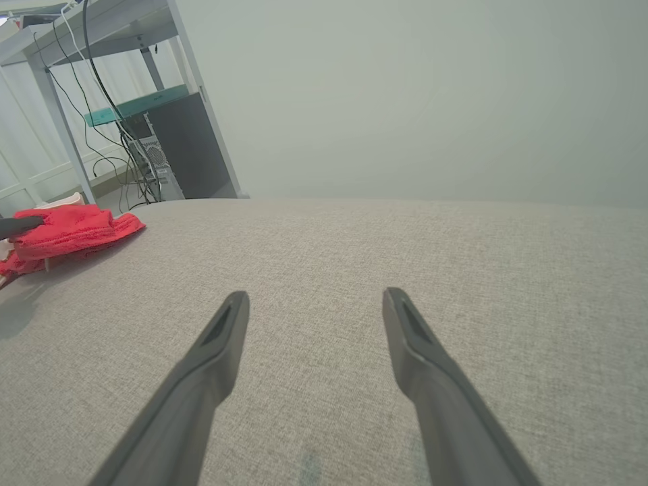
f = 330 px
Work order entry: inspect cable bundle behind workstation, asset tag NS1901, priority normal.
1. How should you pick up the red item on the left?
Pinch a raised fold of it gently between the fingers and lift slowly, since it looks soft and floppy.
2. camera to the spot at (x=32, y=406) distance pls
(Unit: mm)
197 mm
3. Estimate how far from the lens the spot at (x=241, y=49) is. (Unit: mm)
690 mm
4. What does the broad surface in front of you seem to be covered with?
It seems to be covered with a woven, greyish-beige fabric.
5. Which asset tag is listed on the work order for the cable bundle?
NS1901
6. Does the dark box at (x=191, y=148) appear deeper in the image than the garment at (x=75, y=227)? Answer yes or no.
yes
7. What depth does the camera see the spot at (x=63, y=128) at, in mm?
1385 mm
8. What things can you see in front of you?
I can see a crumpled red cloth, a fabric-covered surface, a pale wall or panel, hanging cables, a dark boxy case, a teal flat item and a table-like frame, plus two gripper fingers.
